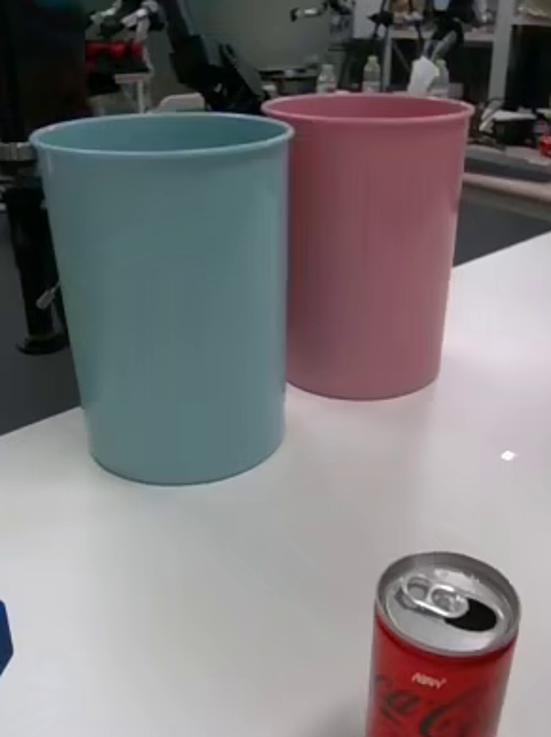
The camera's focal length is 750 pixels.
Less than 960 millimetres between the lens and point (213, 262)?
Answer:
Yes.
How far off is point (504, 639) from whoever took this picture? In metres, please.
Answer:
About 0.248 metres.
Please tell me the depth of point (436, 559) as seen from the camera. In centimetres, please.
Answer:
The camera is 28.3 centimetres from point (436, 559).
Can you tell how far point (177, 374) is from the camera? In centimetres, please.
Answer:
The camera is 47.2 centimetres from point (177, 374).
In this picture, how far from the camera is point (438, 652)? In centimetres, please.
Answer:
24.5 centimetres from the camera.
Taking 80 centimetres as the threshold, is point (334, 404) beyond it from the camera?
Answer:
No.
